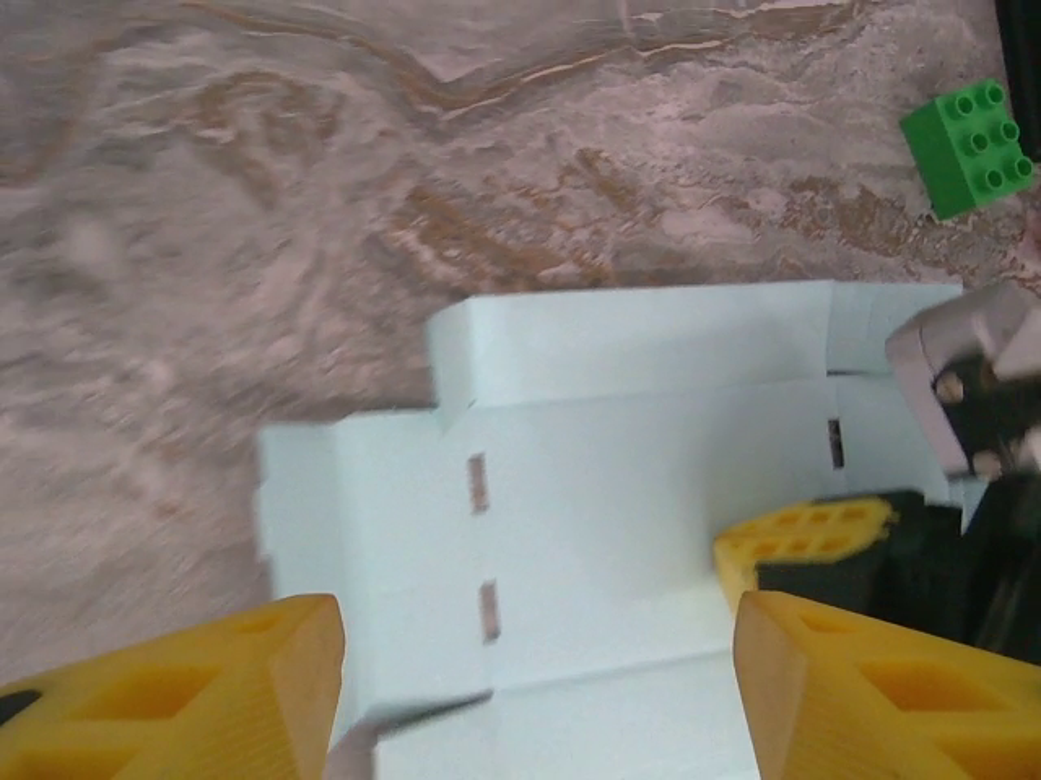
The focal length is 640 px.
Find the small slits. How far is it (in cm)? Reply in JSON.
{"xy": [479, 483], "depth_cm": 22.8}
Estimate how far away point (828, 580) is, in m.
0.181
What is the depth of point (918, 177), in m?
0.276
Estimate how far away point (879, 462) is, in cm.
26.1
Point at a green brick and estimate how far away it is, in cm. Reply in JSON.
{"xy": [971, 147], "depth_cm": 25.5}
